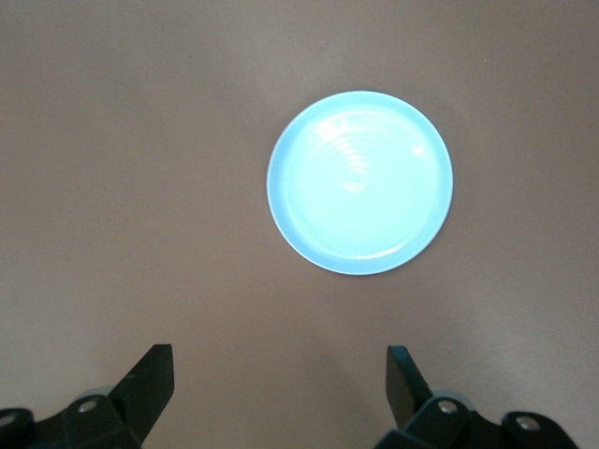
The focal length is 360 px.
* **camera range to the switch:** No switch in view.
